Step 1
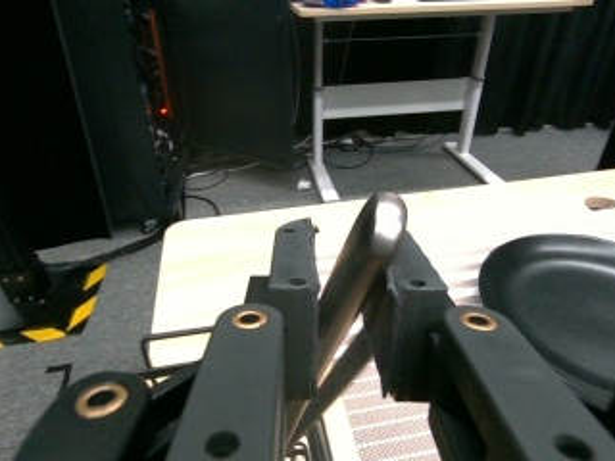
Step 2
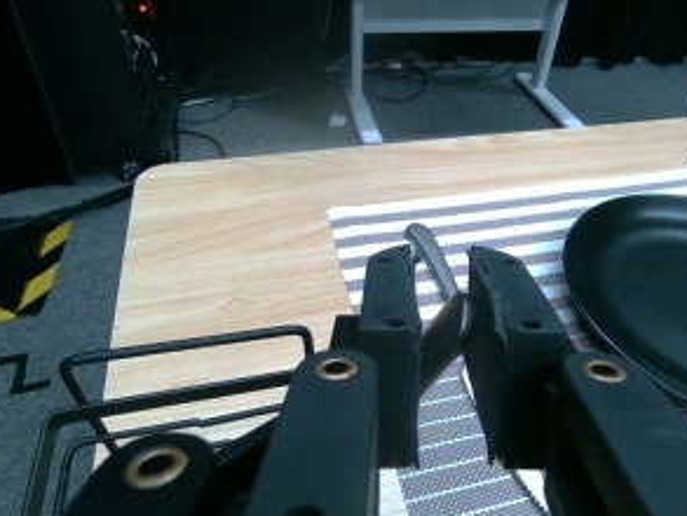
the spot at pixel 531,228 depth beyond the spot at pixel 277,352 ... 8.3 centimeters
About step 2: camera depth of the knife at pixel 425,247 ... 37.8 centimeters
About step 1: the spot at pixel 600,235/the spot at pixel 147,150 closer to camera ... The spot at pixel 600,235
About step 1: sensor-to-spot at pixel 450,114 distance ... 223.8 centimeters
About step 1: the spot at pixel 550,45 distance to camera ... 209.0 centimeters
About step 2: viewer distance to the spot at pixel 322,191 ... 43.5 centimeters
